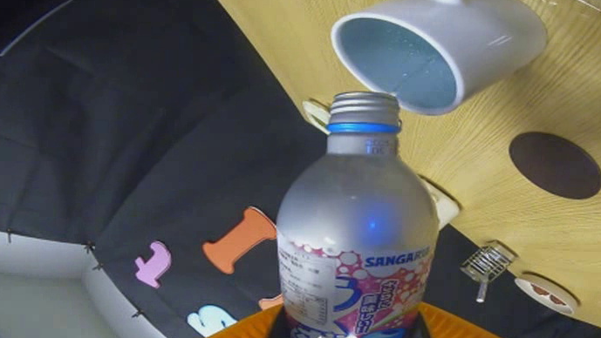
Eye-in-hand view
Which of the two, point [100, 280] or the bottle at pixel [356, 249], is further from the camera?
point [100, 280]

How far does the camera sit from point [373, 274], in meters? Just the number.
0.085

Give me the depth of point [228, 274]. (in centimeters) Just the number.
78.8

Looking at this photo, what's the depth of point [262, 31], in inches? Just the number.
16.1

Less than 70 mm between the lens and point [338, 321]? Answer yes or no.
No.

